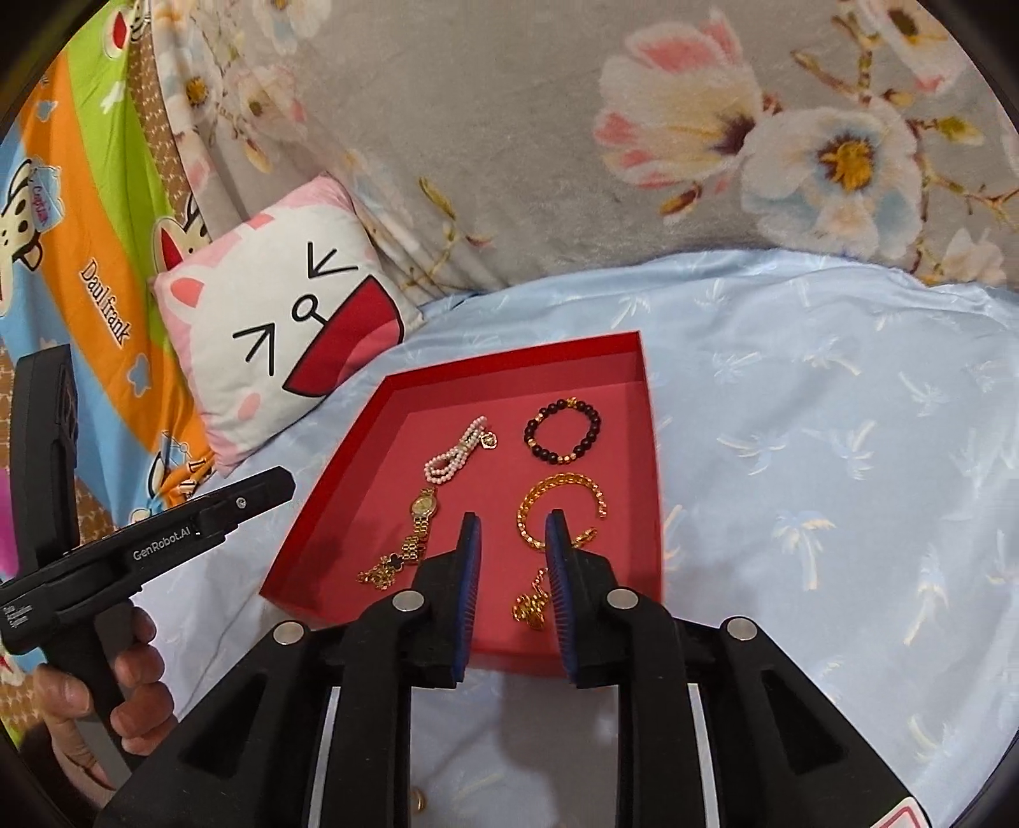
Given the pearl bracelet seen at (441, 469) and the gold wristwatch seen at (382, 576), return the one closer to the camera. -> the gold wristwatch
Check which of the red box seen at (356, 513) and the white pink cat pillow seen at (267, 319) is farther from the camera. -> the white pink cat pillow
